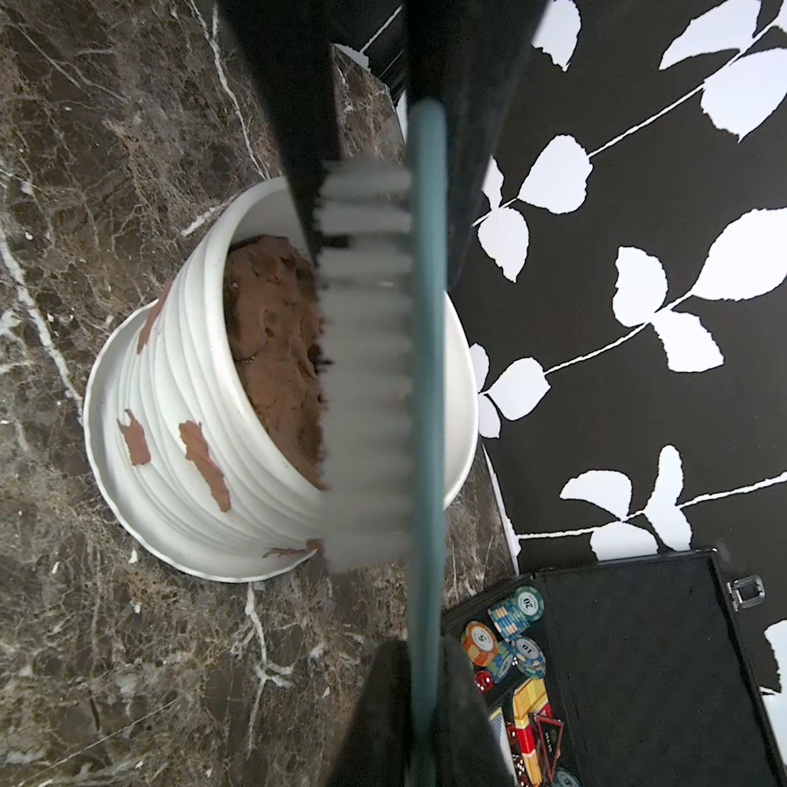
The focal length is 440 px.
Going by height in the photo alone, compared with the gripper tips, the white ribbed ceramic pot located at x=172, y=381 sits higher.
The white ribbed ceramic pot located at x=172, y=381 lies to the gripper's left.
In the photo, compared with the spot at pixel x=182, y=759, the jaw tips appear higher.
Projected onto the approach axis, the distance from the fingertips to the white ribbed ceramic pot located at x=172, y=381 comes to 13 cm.
